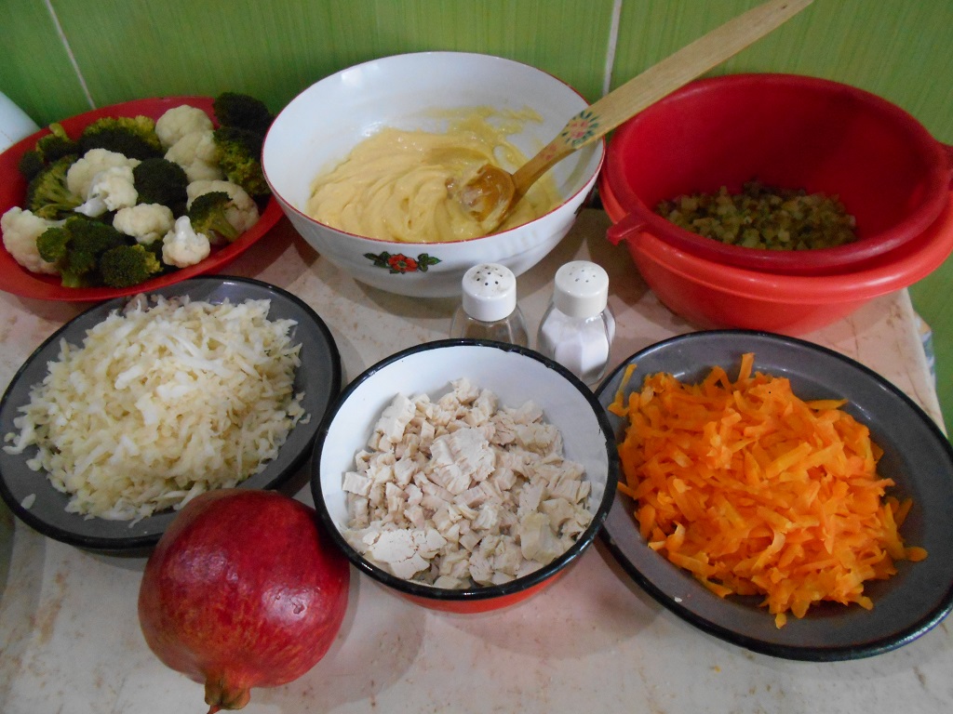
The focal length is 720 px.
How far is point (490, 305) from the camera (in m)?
0.430
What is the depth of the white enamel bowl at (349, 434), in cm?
38.3
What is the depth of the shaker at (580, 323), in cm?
45.4
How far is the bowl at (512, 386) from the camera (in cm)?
38.3
